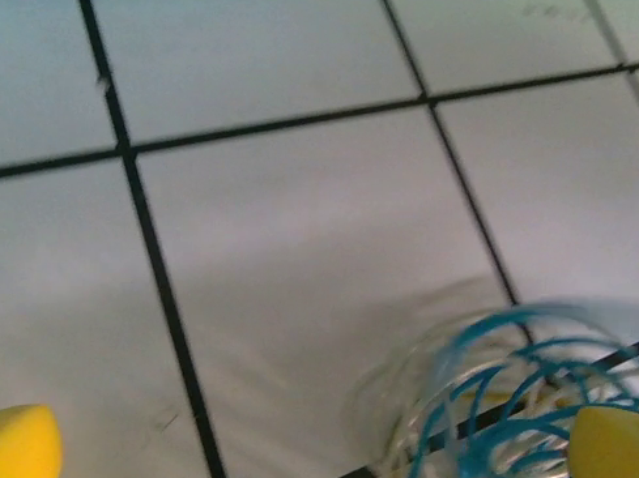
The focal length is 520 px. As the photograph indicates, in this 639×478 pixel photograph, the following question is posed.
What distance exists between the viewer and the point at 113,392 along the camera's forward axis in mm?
119

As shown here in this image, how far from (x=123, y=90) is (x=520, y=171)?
0.130 metres

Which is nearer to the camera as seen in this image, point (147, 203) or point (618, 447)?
point (618, 447)

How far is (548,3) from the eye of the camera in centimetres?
21.2

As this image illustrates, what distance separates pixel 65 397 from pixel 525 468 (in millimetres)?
120

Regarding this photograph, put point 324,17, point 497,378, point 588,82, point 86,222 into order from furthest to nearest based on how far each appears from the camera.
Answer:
point 588,82 > point 324,17 > point 497,378 > point 86,222

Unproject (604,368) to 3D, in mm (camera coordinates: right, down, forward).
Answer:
(90, 41, 164)

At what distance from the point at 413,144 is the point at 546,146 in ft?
0.177

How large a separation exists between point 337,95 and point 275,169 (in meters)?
0.035

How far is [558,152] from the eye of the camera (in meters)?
0.187

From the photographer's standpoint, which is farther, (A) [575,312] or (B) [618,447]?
(A) [575,312]

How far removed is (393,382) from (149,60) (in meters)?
0.115

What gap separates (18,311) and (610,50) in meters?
0.233

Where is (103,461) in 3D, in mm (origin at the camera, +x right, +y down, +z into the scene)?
(-49, 50, 114)

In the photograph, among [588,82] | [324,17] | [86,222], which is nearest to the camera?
[86,222]

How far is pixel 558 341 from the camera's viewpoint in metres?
0.162

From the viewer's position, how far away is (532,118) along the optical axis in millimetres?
189

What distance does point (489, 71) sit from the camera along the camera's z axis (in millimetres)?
190

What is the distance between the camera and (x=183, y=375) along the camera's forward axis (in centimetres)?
12.5

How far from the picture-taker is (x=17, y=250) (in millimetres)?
122

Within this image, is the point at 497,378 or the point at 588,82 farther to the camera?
the point at 588,82

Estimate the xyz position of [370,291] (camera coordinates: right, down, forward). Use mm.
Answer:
(14, 15, 148)

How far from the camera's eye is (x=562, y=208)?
18.0cm
